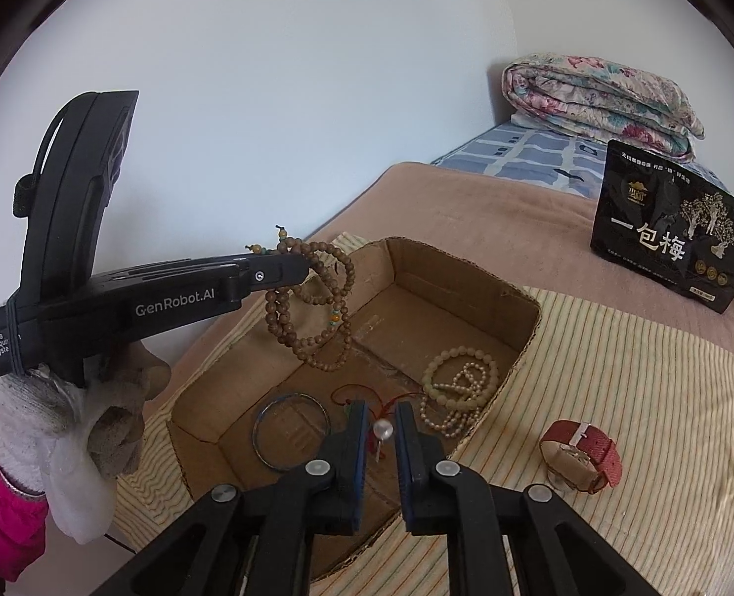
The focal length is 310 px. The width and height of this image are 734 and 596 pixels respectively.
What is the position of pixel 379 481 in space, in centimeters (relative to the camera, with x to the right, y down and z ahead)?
(0.8, 12.7, 18.5)

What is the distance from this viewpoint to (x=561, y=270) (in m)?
0.299

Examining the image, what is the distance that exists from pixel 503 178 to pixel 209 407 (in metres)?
0.605

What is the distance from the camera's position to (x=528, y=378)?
219mm

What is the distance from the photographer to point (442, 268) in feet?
0.850

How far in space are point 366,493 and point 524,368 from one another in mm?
161

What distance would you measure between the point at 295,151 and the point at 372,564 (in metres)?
0.486

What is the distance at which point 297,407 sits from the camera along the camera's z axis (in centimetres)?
24.2

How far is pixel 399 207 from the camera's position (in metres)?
0.467

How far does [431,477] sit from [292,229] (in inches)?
17.10

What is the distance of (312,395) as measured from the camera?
248 mm

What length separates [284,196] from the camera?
423 mm

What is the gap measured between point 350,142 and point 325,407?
435 millimetres

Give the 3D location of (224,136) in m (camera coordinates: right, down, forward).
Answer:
(-0.179, -0.209, 0.317)

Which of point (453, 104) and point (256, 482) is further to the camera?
point (453, 104)

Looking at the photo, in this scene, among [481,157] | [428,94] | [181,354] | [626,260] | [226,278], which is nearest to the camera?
[226,278]

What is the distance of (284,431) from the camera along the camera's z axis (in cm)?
22.8

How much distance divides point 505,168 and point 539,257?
0.358 m

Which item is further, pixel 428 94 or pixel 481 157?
pixel 481 157

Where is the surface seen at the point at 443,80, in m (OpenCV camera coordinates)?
(0.187, -0.564, 0.615)

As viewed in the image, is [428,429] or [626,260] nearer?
[428,429]

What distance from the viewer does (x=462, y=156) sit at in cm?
67.0

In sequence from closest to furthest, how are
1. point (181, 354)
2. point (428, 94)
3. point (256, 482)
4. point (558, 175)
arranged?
point (256, 482) → point (181, 354) → point (558, 175) → point (428, 94)
